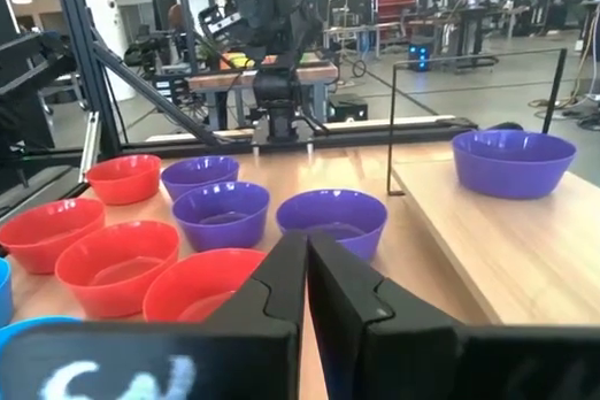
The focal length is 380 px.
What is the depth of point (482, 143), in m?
0.550
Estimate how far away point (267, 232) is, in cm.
55.2
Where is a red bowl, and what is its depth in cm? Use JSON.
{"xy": [53, 225], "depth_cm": 57.5}
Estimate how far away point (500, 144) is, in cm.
54.7
